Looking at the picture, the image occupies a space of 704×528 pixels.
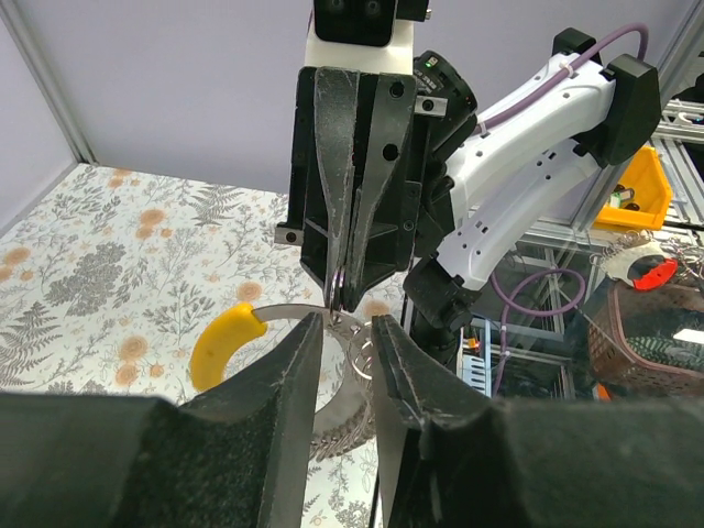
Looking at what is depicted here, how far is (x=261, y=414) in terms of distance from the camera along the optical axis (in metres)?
0.064

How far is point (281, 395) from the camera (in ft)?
0.258

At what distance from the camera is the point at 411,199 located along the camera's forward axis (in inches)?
9.12

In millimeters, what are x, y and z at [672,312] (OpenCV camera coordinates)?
(531, 72, 705)

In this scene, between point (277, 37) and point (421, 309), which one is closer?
point (421, 309)

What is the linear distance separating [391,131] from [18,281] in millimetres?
735

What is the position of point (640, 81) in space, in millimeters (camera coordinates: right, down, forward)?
(246, -162, 364)

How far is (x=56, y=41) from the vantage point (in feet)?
2.452

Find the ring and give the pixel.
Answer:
(362, 362)

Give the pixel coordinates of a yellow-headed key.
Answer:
[226, 343]

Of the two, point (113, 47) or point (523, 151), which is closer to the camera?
point (523, 151)

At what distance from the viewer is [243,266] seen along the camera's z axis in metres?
0.712

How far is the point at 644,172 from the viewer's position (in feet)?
2.746

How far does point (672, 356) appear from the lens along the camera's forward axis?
72.7cm

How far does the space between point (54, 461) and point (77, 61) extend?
96.4cm

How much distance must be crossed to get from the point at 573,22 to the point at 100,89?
2.682 ft

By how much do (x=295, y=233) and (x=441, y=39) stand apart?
21.43 inches

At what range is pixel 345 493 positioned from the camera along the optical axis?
49.1cm

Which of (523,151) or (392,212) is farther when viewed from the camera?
(523,151)
